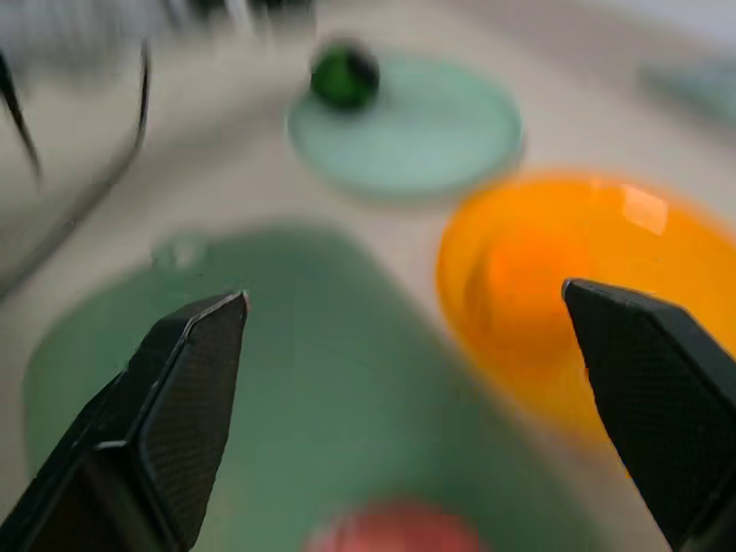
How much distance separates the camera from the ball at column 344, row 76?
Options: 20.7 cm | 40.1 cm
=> 40.1 cm
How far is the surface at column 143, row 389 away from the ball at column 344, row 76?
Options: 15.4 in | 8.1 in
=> 15.4 in
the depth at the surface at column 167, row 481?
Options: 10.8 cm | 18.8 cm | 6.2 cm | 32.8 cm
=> 6.2 cm
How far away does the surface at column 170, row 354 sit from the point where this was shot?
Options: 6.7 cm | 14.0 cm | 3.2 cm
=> 6.7 cm
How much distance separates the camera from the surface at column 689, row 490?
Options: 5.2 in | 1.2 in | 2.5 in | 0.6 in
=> 2.5 in
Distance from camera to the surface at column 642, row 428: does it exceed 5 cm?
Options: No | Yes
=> Yes
